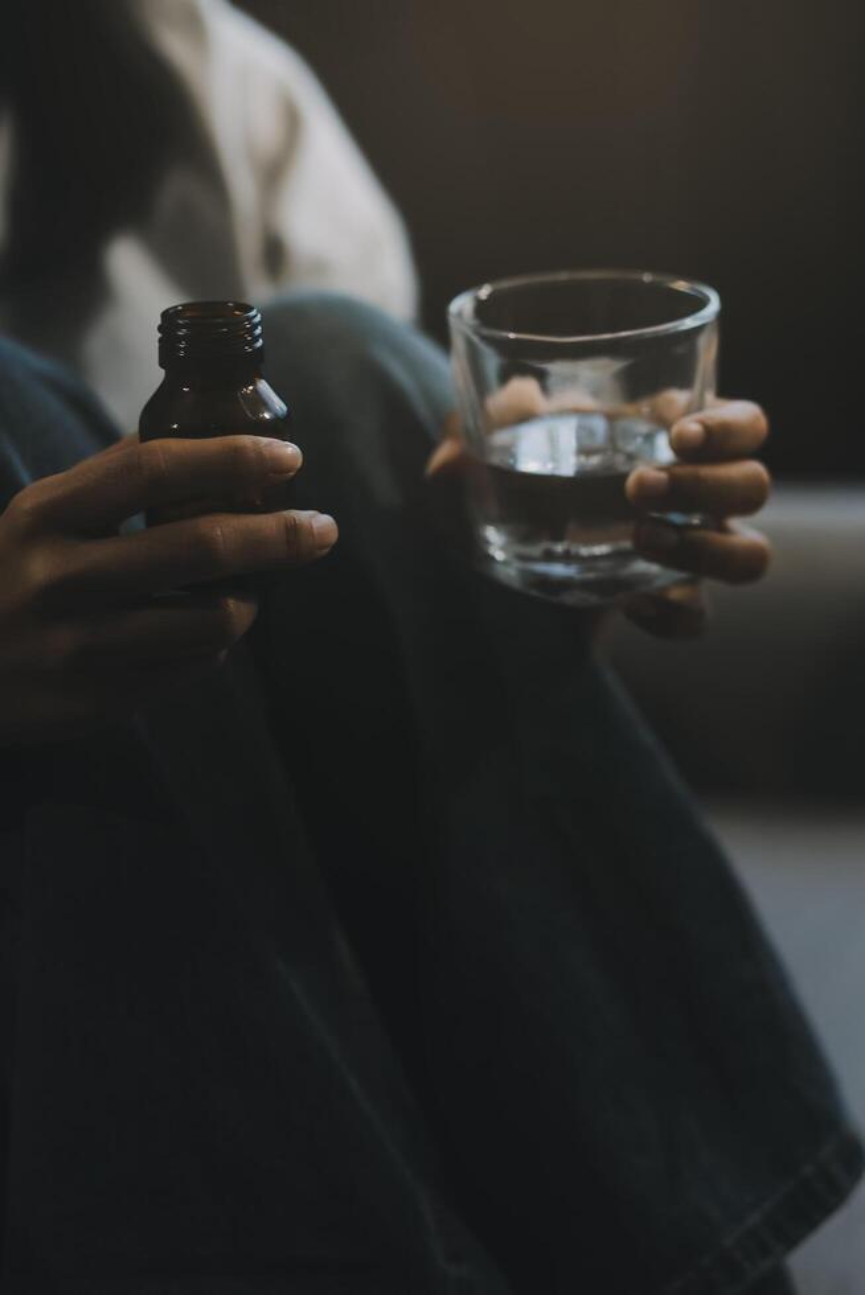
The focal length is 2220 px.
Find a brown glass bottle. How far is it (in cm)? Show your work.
Pixel: (213, 378)
Edge pixels: (200, 301), (237, 508)
Apparent span = sqrt((237 - 200)^2 + (508 - 301)^2) = 210 px
Physical span: about 5.9 cm
Depth = focal length * physical span / apparent span = 2220 * 5.9 / 210 = 62.4 cm
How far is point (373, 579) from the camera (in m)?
0.78
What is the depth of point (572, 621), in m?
0.82
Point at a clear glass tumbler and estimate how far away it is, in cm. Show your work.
Pixel: (576, 418)
Edge pixels: (538, 592), (605, 272)
Apparent span = sqrt((605 - 538)^2 + (592 - 272)^2) = 327 px
Physical span: about 10.7 cm
Depth = focal length * physical span / apparent span = 2220 * 10.7 / 327 = 72.6 cm
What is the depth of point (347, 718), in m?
0.78
